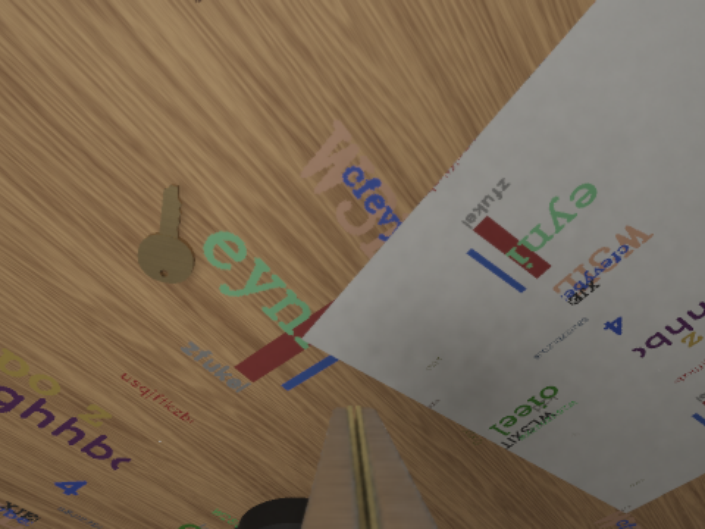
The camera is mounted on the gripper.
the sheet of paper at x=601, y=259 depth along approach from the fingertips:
4 inches
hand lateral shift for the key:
left 3 inches
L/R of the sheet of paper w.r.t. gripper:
right
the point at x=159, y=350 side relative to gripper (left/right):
left
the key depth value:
7 inches
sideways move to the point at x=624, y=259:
right 5 inches
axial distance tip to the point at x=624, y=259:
4 inches
